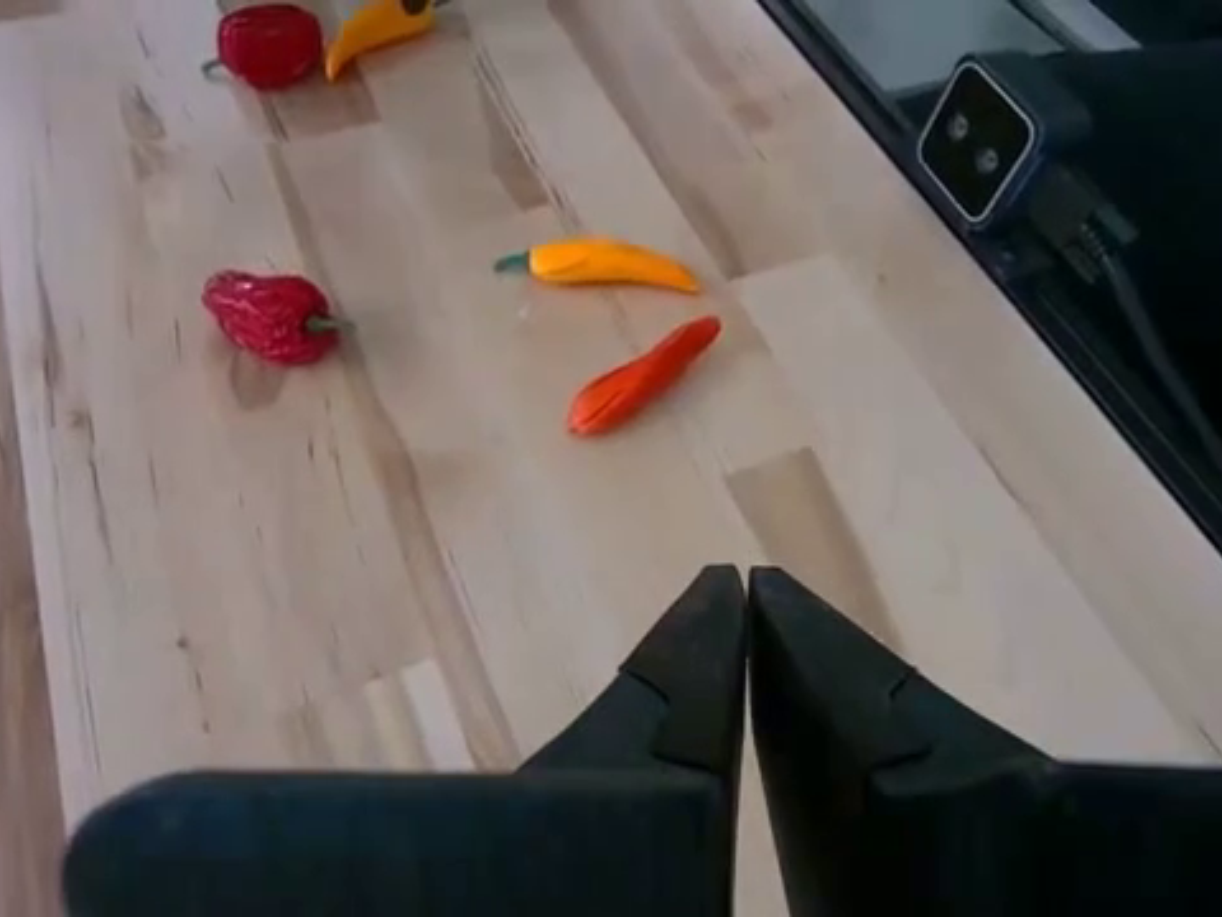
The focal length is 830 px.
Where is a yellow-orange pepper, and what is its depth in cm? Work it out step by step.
Position in the image: (576, 258)
Edge pixels: (508, 256), (686, 267)
Apparent size = √((686 − 508)² + (267 − 256)²) = 178 px
Actual size ≈ 6.2 cm
Distance from the camera = focal length × actual size ÷ apparent size = 830 × 6.2 ÷ 178 = 28.9 cm
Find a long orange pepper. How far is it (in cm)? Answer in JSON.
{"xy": [622, 393], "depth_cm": 25.0}
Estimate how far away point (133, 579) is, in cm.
21.5
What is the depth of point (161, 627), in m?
0.210
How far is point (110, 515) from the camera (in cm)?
22.3
